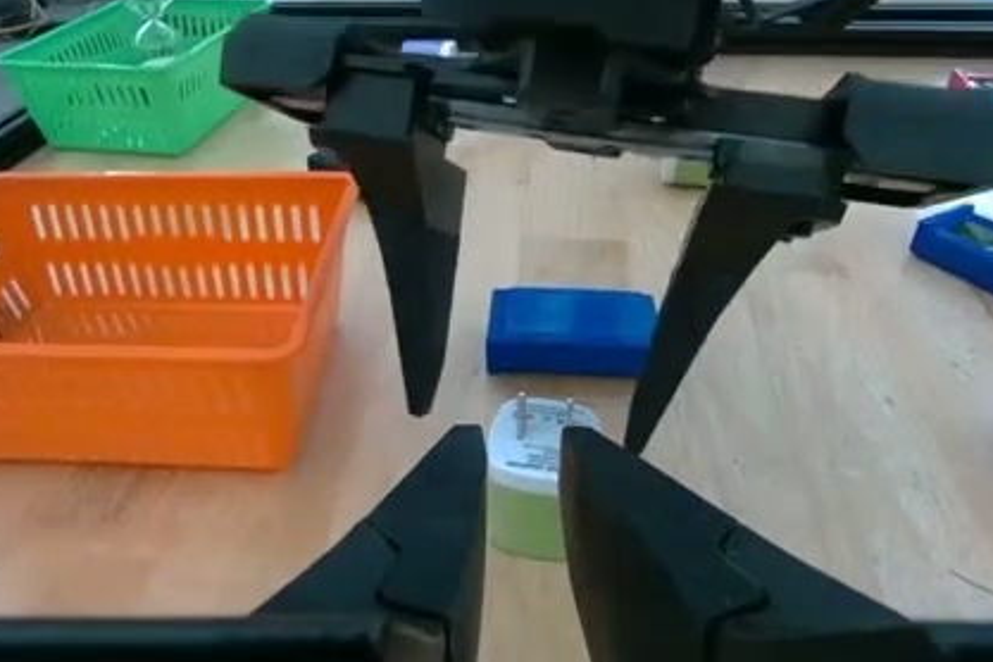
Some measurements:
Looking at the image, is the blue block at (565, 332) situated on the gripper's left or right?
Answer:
Right, that's it.
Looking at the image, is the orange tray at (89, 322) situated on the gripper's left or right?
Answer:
Left, that's it.
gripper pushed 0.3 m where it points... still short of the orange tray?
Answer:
no
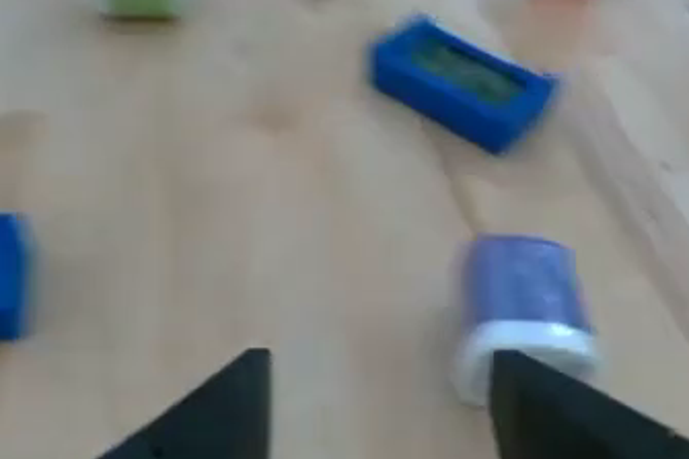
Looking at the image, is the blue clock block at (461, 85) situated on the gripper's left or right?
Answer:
Right, that's it.
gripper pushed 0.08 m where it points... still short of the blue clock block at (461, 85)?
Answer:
yes
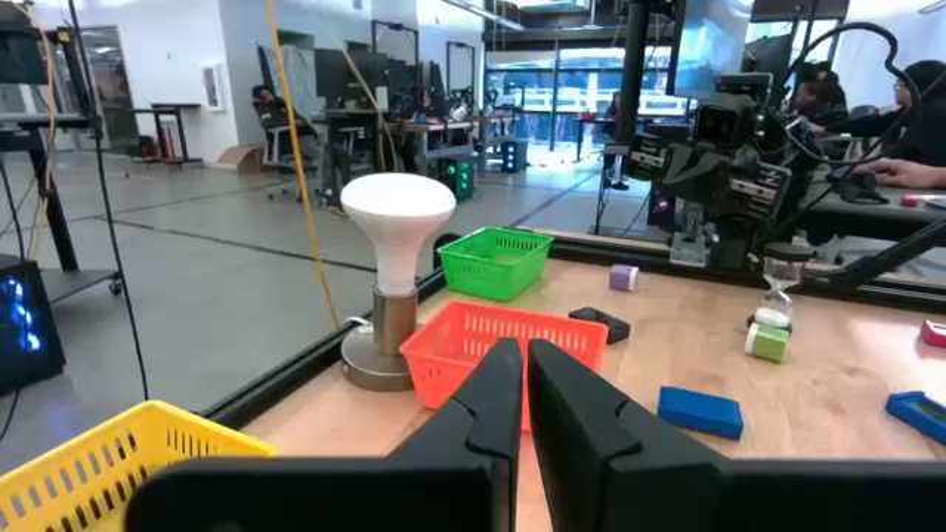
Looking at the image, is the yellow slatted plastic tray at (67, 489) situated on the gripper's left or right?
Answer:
Left, that's it.
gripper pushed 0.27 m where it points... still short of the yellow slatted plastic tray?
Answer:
no
